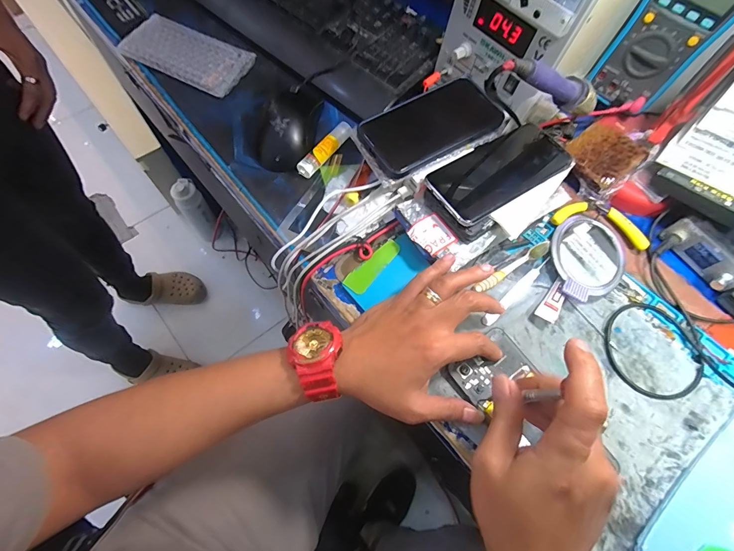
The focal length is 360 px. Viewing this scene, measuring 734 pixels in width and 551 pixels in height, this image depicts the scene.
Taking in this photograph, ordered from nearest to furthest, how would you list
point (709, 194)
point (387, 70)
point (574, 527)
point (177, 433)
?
1. point (574, 527)
2. point (177, 433)
3. point (709, 194)
4. point (387, 70)

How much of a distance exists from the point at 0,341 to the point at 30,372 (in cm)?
16.7

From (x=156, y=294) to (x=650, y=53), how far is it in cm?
125.7

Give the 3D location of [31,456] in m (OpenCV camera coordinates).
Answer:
(-0.234, 0.126, 0.251)

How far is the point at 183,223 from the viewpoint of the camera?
129.8cm

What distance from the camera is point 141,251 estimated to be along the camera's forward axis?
1.275 m

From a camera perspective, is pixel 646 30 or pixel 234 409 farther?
pixel 646 30

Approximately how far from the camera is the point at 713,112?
0.347 meters

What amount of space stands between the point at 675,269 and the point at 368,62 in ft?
1.472

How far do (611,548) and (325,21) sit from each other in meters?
0.665

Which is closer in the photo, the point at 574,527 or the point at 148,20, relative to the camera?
the point at 574,527

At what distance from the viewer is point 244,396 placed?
30.5cm

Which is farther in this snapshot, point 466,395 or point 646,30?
point 646,30

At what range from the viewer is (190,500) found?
0.446 metres

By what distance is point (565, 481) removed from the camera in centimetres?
20.3

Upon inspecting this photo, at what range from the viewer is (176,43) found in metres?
0.491

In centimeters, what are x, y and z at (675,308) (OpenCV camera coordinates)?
(32.8, 3.5, 38.2)

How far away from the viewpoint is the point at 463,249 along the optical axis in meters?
0.363

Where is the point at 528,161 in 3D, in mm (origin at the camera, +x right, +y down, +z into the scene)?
(193, -137, 429)

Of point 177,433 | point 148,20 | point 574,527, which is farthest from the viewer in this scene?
point 148,20

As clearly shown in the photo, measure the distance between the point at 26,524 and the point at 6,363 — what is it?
1.484 metres

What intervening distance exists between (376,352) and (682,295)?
0.353m

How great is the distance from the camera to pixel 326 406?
527 millimetres
